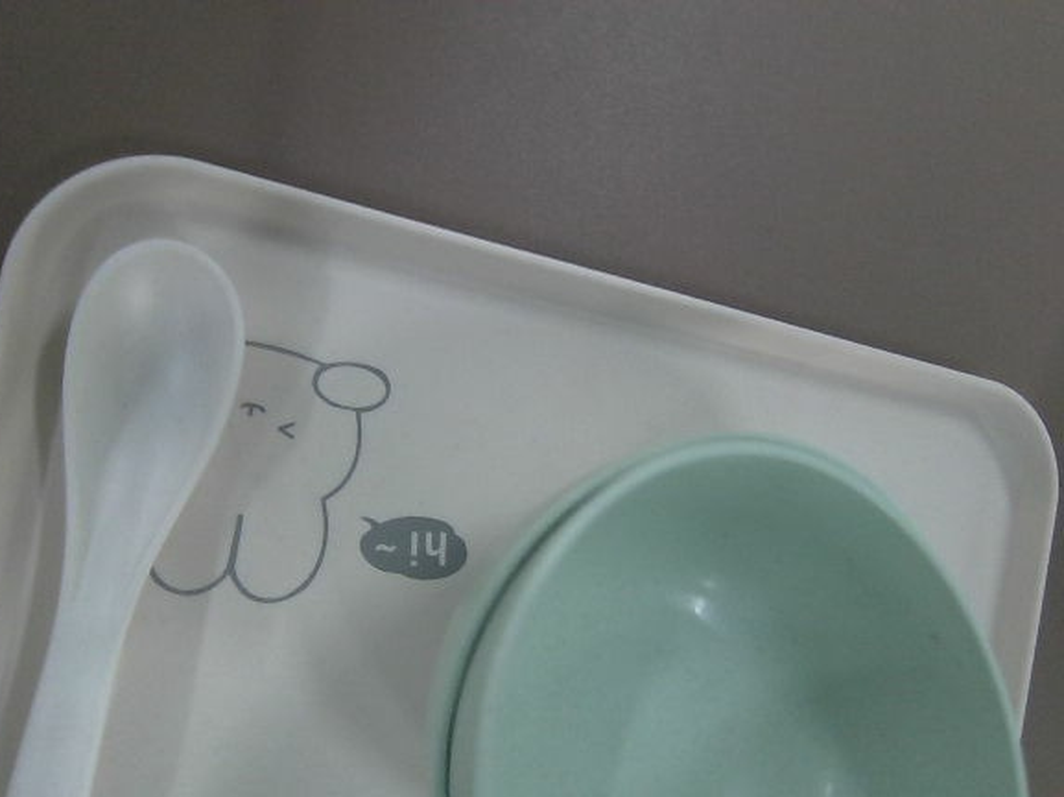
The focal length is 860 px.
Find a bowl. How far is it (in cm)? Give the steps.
Pixel: (725, 678)
Endpoints: (452, 661), (993, 661)
Size in the image = 993 - 452 = 541 px
Real size ≈ 12.8 cm
Distance from the camera = focal length × real size / size in the image = 860 × 12.8 / 541 = 20.3 cm
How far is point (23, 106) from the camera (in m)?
0.19
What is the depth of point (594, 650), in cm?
21.6
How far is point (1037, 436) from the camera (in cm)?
27.4
